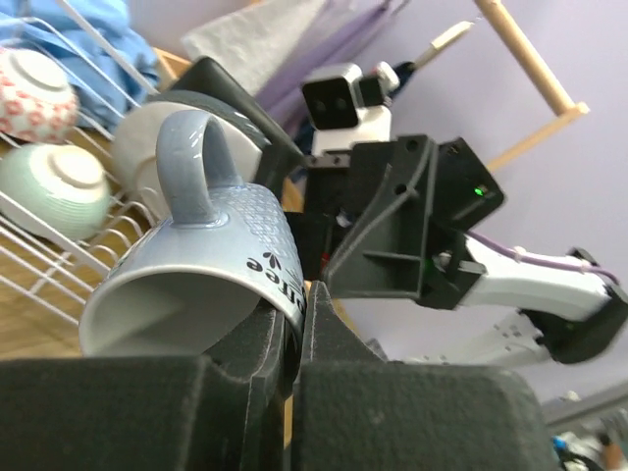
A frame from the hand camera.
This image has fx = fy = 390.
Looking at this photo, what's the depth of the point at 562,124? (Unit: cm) 61.6 centimeters, roughly.
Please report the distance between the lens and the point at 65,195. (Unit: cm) Somewhere near 36.8 centimeters.
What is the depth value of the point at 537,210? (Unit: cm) Close to 77.8 centimeters.
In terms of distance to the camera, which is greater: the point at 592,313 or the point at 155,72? The point at 155,72 sits farther back.
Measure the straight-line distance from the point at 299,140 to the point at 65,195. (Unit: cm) 39.5 centimeters or so.
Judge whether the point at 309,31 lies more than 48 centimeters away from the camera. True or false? true
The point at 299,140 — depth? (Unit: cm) I'd say 67.3 centimeters.
